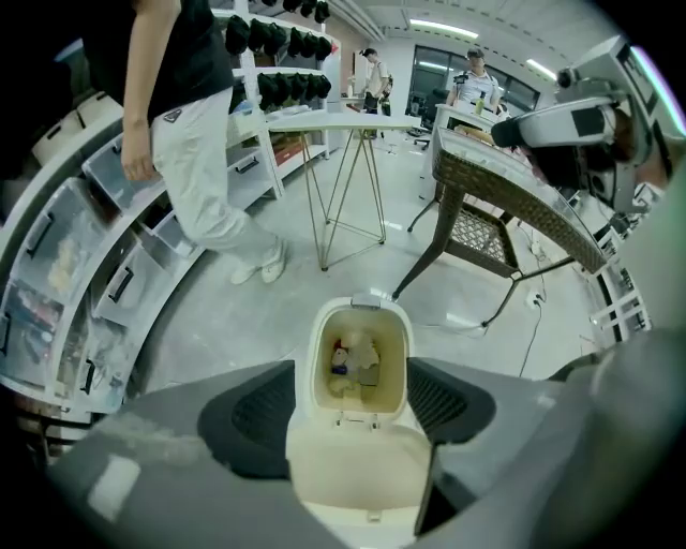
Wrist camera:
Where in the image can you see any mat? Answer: I don't see the mat anywhere in the frame.
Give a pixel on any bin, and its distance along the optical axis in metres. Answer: 364,309, 0.357m
